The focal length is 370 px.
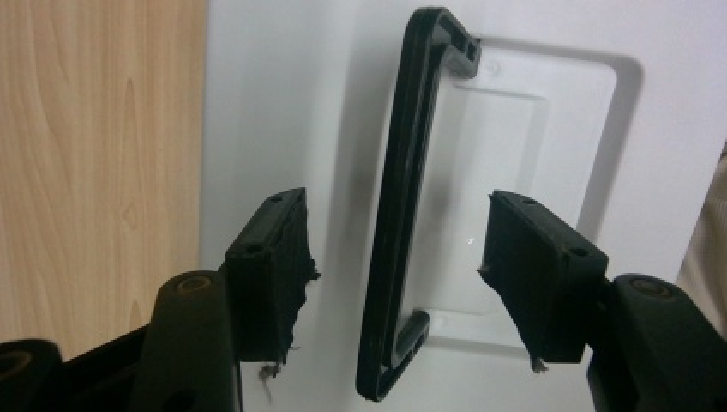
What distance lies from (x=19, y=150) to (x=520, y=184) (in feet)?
1.167

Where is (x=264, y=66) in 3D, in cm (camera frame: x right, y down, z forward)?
(-3.4, -4.8, 12.7)

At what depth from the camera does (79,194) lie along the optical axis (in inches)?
11.42

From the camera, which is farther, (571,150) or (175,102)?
(175,102)

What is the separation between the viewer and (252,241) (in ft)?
0.253

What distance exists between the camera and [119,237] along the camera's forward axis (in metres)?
0.297

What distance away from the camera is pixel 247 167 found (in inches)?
5.47

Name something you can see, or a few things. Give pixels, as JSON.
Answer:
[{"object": "handle", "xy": [403, 213]}]

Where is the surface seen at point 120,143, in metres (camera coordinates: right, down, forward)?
(-0.183, -0.047, 0.279)

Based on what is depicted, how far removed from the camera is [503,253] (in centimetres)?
9.7

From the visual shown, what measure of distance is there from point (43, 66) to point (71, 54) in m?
0.023

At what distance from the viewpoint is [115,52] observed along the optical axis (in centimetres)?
26.3

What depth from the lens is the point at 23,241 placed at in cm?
30.2

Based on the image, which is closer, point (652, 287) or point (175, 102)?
point (652, 287)

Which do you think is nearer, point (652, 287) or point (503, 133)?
point (652, 287)

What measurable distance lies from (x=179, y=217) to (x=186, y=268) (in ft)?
0.141

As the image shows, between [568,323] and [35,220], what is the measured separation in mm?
378

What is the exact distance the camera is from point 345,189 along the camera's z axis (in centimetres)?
13.9
